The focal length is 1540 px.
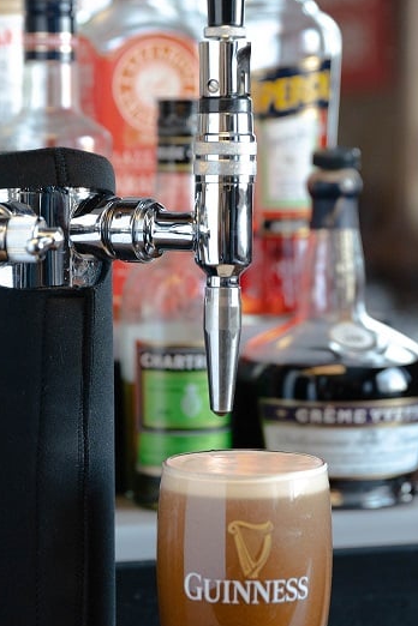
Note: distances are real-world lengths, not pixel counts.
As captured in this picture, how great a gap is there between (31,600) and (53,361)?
11 centimetres

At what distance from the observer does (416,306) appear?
9.58 ft

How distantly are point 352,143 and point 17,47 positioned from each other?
206 cm

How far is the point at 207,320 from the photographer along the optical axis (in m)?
0.65

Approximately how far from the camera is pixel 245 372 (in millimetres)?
947

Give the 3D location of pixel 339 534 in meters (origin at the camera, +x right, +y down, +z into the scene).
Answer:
(0.08, 0.13, 0.90)

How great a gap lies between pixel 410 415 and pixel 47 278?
0.33m

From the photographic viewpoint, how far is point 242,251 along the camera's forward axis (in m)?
0.65

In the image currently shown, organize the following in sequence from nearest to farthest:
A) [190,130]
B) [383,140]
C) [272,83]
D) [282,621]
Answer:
[282,621] → [190,130] → [272,83] → [383,140]

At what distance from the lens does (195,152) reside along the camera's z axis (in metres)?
0.65

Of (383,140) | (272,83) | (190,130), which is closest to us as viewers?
(190,130)

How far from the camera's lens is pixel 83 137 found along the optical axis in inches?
36.1

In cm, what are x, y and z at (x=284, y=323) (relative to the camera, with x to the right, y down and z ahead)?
(5, 1, 100)

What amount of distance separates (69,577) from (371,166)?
235cm

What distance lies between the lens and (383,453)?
0.92 meters

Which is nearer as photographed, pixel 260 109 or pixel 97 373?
pixel 97 373

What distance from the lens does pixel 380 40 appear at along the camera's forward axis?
2.93 metres

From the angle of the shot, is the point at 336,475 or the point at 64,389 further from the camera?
the point at 336,475

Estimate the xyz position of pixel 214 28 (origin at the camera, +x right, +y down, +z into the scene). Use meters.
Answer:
(0.00, -0.12, 0.65)

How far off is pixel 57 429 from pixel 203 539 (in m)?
0.08

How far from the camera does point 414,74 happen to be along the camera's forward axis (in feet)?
9.44

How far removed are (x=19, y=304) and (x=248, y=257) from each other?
0.10 metres
